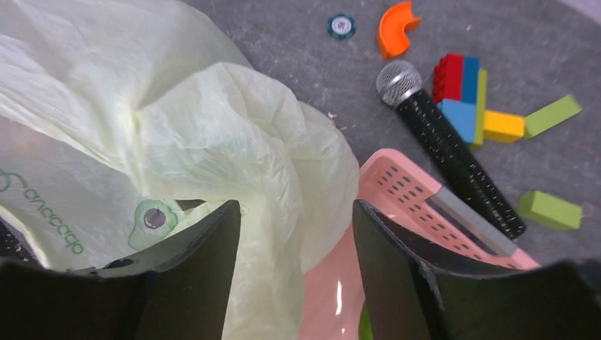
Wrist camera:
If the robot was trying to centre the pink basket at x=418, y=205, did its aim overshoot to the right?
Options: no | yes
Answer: no
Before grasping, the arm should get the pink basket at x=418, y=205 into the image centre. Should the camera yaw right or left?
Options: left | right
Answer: right
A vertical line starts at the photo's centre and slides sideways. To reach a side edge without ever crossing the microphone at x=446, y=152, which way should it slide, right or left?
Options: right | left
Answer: left
